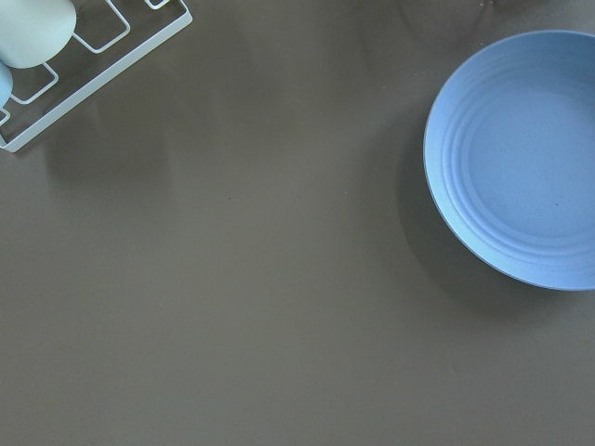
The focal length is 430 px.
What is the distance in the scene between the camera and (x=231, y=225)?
402 millimetres

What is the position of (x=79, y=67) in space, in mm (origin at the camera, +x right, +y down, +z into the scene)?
(-222, -161, 438)

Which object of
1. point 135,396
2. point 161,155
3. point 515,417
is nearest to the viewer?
point 515,417

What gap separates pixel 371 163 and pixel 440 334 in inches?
6.41

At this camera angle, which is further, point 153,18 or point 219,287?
point 153,18

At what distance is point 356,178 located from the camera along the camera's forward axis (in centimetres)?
39.8

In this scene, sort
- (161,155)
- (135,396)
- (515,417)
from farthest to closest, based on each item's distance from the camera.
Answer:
(161,155) > (135,396) > (515,417)

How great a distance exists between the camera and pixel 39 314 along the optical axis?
1.327 ft

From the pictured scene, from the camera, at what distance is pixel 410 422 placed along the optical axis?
0.36 m

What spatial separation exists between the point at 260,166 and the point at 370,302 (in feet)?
0.53

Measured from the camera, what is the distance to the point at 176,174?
0.41 meters

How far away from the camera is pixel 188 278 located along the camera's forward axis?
1.304 feet

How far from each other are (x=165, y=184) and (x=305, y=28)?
0.674 ft

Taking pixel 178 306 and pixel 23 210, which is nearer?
pixel 178 306

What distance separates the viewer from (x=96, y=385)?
0.39 metres

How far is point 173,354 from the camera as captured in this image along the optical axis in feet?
1.27

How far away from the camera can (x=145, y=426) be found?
0.38 metres

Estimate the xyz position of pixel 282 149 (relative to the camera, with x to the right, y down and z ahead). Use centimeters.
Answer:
(-1.5, -7.2, 40.9)

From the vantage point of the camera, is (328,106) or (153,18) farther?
(153,18)

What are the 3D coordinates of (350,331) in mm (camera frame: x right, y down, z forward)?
(45, 92, 378)

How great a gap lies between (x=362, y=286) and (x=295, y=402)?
0.379 feet

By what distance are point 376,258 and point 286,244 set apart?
0.269 feet

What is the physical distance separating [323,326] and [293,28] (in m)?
0.29
